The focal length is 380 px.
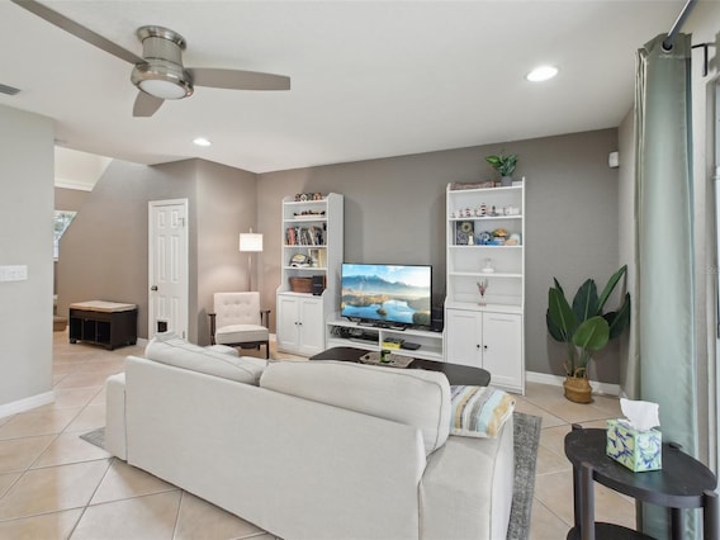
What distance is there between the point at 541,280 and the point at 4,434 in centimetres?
491

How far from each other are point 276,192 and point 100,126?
244 centimetres

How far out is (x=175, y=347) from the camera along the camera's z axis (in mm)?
2146

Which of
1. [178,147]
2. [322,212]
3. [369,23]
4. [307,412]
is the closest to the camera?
[307,412]

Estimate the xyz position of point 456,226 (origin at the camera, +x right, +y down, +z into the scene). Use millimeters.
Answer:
(1086, -493, 4295)

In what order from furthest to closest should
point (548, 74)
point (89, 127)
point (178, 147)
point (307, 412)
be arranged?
point (178, 147)
point (89, 127)
point (548, 74)
point (307, 412)

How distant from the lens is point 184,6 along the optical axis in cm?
180

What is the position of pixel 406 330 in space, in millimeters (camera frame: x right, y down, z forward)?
(525, 691, 4354)

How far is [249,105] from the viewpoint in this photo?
3.04 m

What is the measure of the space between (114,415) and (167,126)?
103 inches

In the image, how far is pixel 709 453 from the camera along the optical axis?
1.65 m

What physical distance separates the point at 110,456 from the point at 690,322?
3247 millimetres

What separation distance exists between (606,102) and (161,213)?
5162mm

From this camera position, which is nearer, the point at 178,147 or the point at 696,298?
the point at 696,298

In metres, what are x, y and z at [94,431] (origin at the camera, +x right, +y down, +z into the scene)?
(-2.01, 1.22, 2.77)

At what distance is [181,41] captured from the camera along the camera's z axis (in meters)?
2.06

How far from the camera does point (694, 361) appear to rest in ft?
5.22

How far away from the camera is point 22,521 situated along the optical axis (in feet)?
5.98

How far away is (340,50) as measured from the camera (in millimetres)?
2237

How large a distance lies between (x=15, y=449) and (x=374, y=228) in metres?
3.96

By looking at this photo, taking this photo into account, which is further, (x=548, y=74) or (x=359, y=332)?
(x=359, y=332)

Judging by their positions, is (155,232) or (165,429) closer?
(165,429)

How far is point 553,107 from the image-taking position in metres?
3.20
